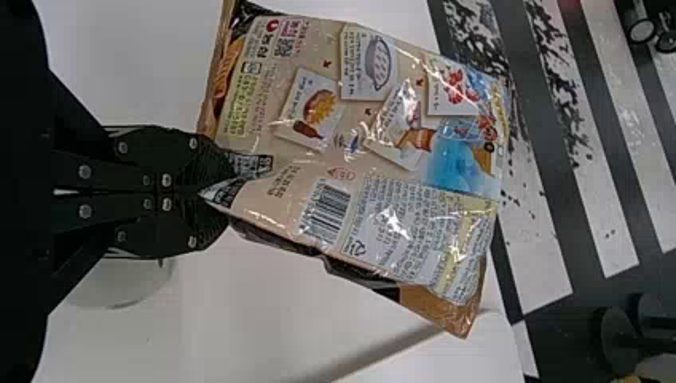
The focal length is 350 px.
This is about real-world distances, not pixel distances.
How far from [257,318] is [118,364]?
99mm

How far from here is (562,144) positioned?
1.944 m

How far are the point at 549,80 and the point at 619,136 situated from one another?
73.7cm

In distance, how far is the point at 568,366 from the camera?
156.0cm

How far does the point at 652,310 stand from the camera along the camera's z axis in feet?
6.447

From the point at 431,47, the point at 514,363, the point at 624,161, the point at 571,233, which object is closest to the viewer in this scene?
the point at 514,363

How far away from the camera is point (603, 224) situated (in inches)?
77.32

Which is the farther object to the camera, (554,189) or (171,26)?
(554,189)

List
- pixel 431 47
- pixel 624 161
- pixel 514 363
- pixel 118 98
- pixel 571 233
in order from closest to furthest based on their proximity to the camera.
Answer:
pixel 118 98, pixel 514 363, pixel 431 47, pixel 571 233, pixel 624 161

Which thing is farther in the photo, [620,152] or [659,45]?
[659,45]

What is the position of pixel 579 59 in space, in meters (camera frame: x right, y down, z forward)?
(1.564, -0.863, 2.273)

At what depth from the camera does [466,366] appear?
35.3cm

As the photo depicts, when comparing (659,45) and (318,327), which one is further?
(659,45)

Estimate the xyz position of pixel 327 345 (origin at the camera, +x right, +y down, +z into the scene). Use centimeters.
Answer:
(-1.4, 13.9, 30.9)

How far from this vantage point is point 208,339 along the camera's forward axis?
267mm

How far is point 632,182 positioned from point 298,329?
2724 millimetres

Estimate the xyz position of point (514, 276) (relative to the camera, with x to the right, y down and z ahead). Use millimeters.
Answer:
(755, 384, 1524)

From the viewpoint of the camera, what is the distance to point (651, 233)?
220.2 cm

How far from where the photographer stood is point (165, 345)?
252 mm

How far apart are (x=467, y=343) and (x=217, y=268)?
0.864 ft

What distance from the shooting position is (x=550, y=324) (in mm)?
1564

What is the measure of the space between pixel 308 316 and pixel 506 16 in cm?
222.3

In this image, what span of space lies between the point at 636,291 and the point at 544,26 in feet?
5.494
